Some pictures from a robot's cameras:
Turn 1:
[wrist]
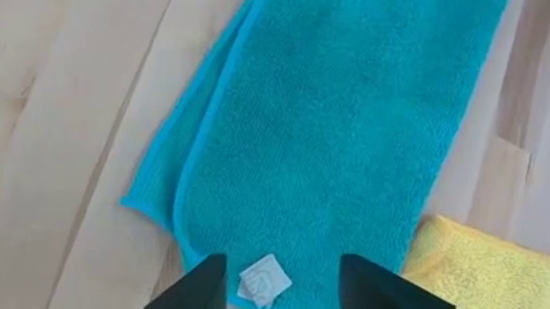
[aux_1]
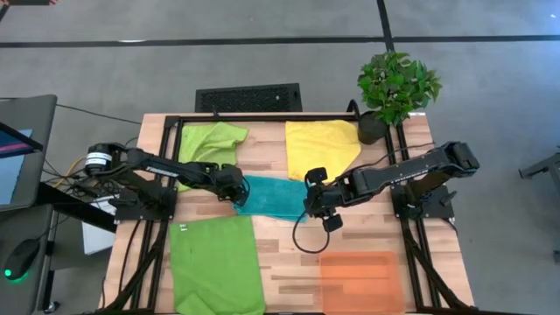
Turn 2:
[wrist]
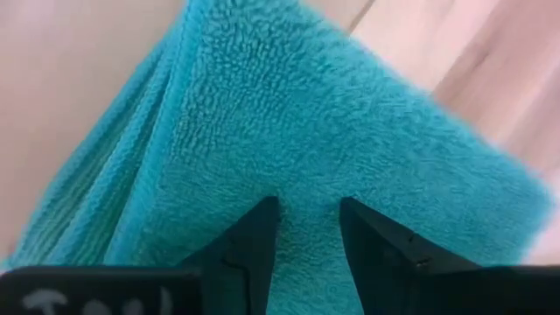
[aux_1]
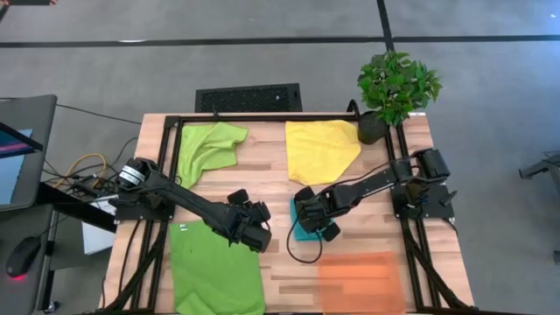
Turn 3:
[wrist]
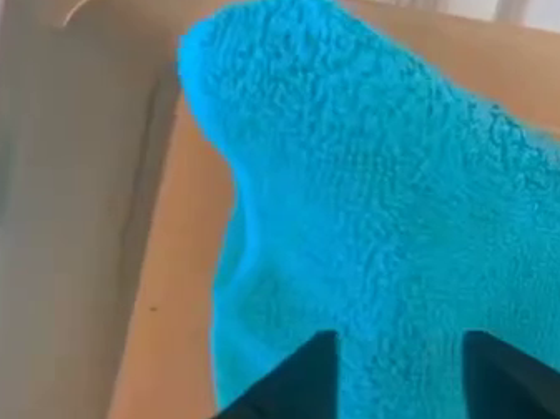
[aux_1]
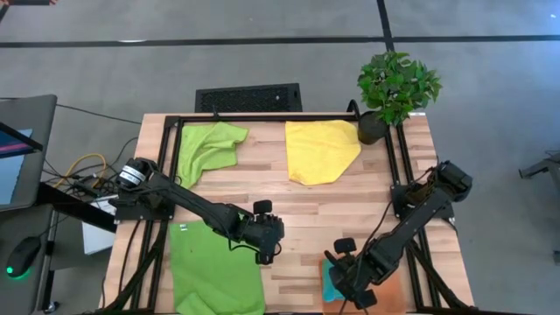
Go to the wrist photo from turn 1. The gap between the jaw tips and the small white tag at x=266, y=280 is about 12.7cm.
